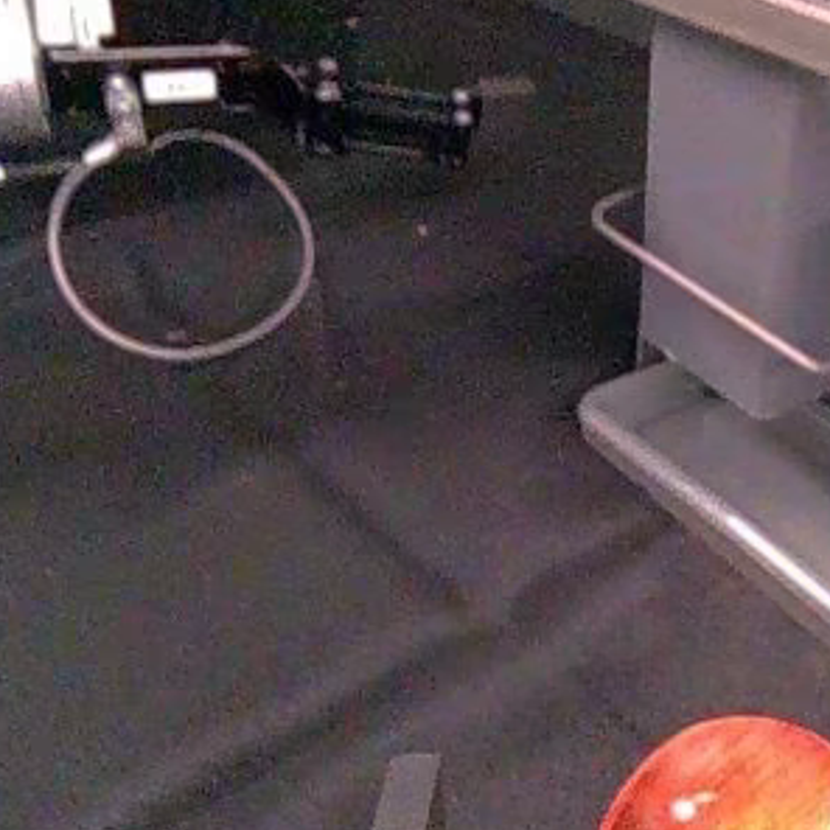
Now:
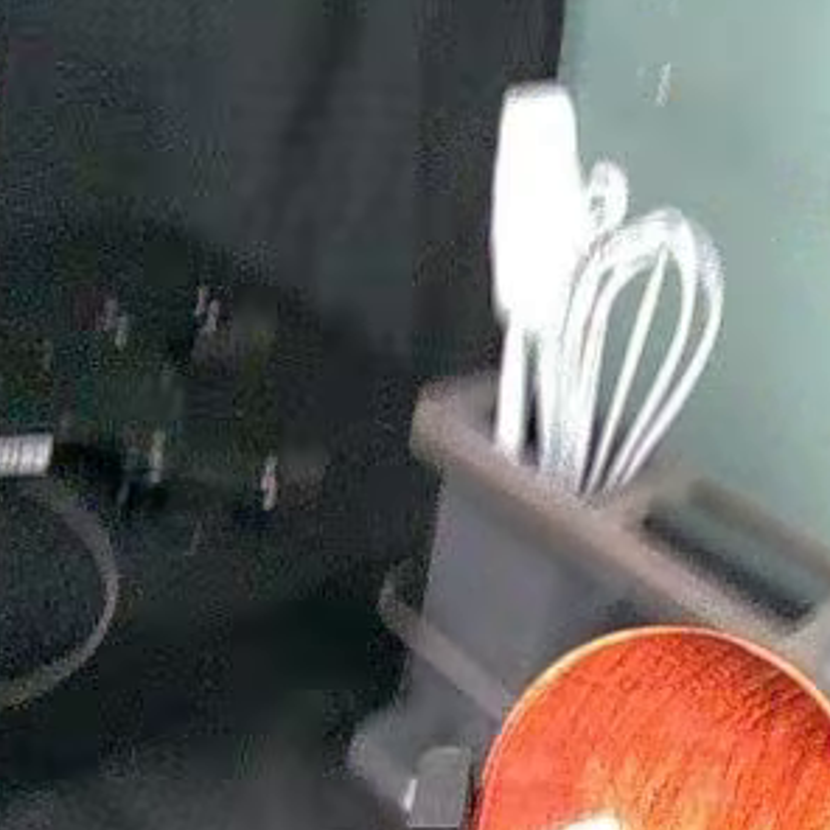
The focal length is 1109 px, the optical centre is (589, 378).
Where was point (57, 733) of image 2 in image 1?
[264, 404]
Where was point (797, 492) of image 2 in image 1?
out of view
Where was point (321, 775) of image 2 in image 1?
[549, 444]
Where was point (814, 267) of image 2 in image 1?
out of view
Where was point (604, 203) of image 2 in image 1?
out of view
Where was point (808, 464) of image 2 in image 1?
out of view
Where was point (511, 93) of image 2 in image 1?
out of view
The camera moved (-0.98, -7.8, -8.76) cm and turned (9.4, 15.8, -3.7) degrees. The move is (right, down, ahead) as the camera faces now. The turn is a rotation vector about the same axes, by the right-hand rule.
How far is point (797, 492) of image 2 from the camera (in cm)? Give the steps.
In image 1: out of view, so can't triangulate
Depth by eye ~ 93.6 cm
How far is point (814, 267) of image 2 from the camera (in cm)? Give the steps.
In image 1: out of view, so can't triangulate
Depth by eye ~ 87.8 cm
